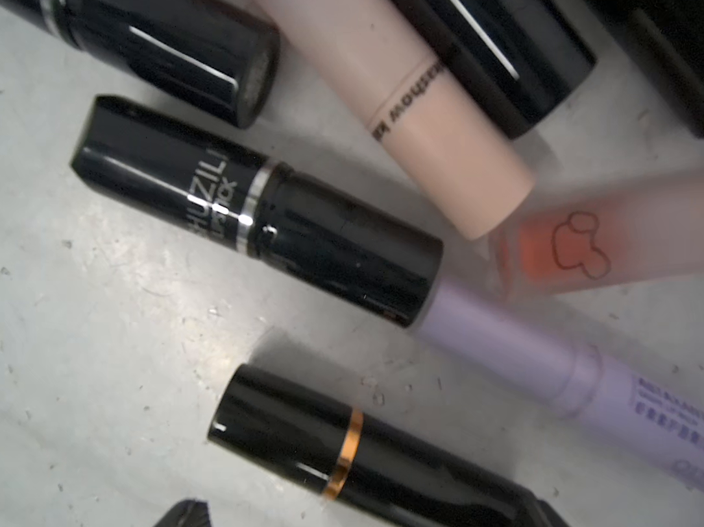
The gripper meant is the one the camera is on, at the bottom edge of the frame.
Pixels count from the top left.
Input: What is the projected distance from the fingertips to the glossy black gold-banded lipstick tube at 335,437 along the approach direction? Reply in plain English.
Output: The along-axis distance from the fingertips to the glossy black gold-banded lipstick tube at 335,437 works out to 0.4 in.
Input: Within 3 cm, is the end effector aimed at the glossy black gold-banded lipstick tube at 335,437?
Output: yes
